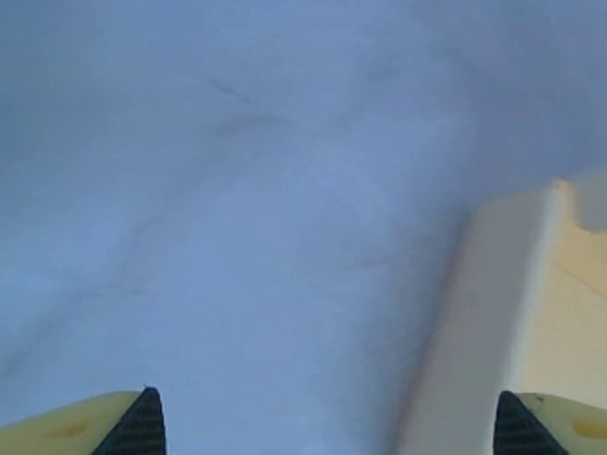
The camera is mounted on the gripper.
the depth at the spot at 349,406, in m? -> 0.22
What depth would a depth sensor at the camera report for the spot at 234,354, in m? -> 0.21
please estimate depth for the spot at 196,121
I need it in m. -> 0.21
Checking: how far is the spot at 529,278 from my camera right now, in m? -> 0.21
